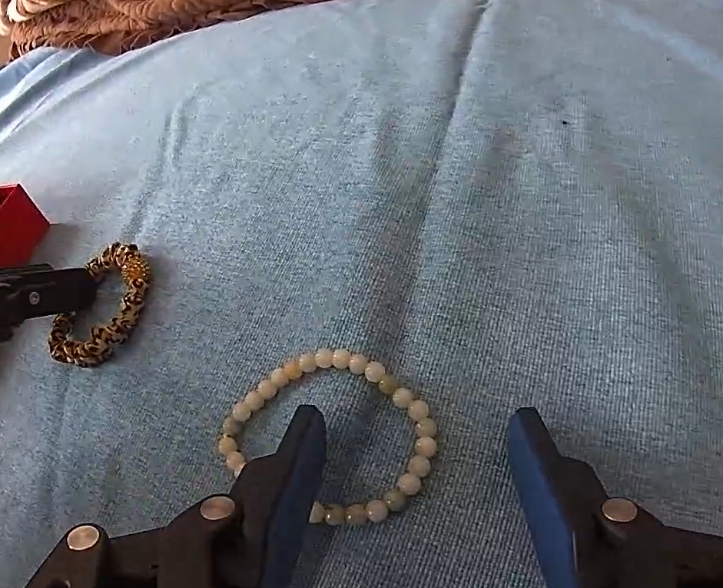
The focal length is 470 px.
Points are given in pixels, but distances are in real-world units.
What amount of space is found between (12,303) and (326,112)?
171mm

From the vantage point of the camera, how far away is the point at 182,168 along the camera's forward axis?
23.2 cm

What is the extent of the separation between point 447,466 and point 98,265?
17.8 cm

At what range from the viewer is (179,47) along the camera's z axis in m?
0.366

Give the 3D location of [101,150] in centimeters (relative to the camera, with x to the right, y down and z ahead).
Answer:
(-18.3, -9.8, 28.1)

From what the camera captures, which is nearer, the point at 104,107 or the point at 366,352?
the point at 366,352

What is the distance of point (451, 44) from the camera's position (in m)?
0.240

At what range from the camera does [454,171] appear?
0.587ft

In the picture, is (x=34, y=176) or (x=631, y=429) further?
(x=34, y=176)

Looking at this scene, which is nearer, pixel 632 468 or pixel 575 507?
pixel 575 507

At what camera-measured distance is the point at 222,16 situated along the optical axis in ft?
1.242

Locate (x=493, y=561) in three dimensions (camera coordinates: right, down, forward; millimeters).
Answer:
(31, 67, 100)

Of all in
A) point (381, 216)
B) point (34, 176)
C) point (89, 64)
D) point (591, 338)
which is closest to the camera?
point (591, 338)

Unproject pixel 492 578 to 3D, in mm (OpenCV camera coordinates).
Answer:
(30, 70, 97)

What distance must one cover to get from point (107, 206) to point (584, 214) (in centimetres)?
23.9

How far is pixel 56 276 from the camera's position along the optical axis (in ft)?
0.558

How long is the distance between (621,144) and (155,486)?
0.709 ft

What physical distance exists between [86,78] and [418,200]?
433mm

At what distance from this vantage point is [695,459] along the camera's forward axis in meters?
0.096

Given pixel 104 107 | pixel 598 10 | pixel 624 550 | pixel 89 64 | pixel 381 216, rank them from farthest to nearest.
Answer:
pixel 89 64 → pixel 104 107 → pixel 598 10 → pixel 381 216 → pixel 624 550

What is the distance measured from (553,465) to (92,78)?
0.506 meters

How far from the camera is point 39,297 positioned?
0.159 metres

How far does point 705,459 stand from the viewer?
0.095 m
